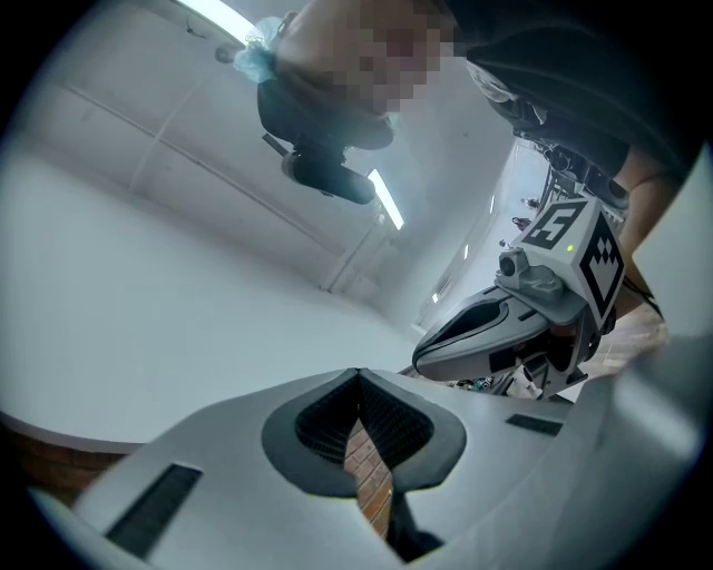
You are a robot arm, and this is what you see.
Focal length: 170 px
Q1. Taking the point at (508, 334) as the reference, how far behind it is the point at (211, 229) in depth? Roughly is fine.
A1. ~4 feet

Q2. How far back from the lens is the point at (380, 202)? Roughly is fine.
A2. ~7 feet

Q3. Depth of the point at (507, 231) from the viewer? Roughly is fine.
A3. ~15 feet

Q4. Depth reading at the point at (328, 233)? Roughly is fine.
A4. ~7 feet

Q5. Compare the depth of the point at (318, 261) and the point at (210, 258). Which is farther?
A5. the point at (318, 261)

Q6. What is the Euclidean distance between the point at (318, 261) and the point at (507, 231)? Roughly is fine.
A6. ~21 feet

